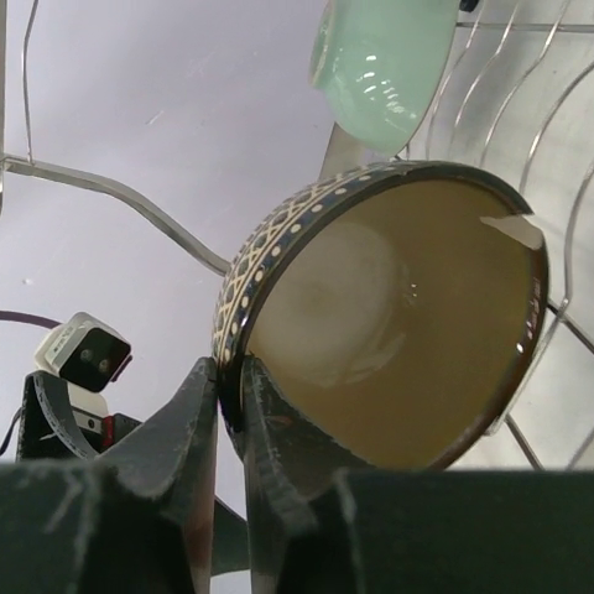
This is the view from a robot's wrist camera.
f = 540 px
To be level with the brown glazed bowl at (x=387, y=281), the gripper must still advance 3.7 cm.
To bring the tool in line with the brown glazed bowl, nudge it right.
